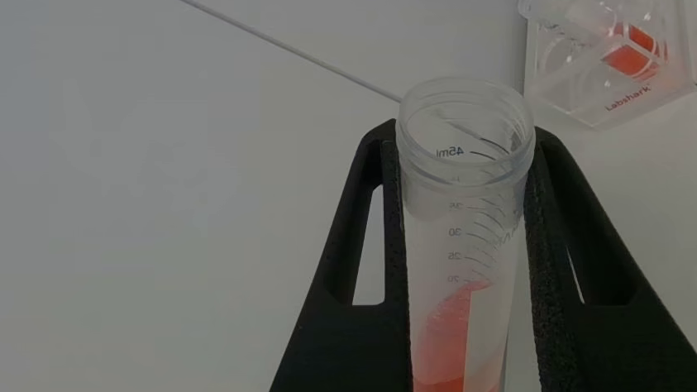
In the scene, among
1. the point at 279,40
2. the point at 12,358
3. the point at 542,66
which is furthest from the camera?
the point at 279,40

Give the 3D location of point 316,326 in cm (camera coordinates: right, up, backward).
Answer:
(-0.4, -1.9, -7.9)

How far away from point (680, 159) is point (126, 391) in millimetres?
365

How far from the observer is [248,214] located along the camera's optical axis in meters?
0.368

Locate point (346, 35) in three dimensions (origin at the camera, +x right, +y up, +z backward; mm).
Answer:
(0, 135, -442)

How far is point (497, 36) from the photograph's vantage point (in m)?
0.528

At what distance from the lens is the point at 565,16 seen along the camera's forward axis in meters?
0.322

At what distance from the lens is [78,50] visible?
13.77 inches

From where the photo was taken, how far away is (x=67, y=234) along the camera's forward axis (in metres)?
0.322

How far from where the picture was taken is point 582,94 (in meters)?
0.360

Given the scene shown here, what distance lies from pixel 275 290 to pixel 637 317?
30.7 centimetres

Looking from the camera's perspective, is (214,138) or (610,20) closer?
(610,20)

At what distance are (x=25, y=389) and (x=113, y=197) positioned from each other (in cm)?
10.7

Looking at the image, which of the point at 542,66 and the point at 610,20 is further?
the point at 542,66

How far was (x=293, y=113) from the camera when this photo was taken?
0.403 metres

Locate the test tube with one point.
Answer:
[460, 231]

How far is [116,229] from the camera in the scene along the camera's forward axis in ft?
1.092

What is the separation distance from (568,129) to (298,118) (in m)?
0.230
